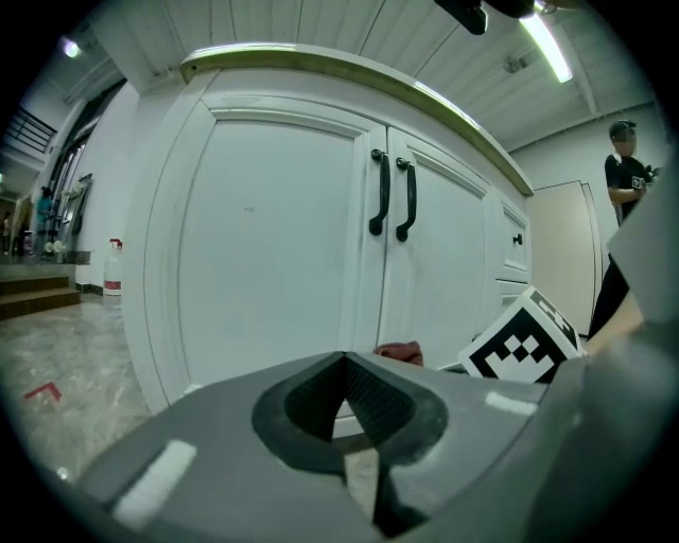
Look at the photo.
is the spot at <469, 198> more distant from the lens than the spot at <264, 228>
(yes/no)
Yes
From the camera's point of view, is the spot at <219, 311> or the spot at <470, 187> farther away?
spot at <470, 187>
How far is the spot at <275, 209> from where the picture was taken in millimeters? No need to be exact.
159
